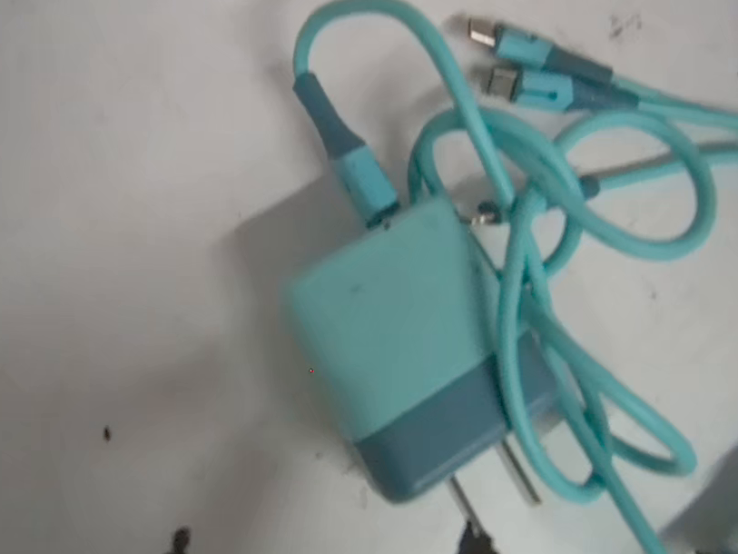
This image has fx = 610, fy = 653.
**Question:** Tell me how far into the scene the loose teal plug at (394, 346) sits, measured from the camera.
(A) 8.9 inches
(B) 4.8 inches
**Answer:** (B) 4.8 inches

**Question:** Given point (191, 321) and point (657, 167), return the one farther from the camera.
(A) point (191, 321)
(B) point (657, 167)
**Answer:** (B) point (657, 167)

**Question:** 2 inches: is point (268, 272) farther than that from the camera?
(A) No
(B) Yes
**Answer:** (B) Yes

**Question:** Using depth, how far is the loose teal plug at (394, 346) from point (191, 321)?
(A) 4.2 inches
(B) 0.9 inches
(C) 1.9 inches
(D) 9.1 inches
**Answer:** (C) 1.9 inches

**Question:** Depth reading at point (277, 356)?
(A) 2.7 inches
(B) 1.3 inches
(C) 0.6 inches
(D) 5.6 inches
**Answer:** (D) 5.6 inches

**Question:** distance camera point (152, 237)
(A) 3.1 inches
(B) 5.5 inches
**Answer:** (B) 5.5 inches

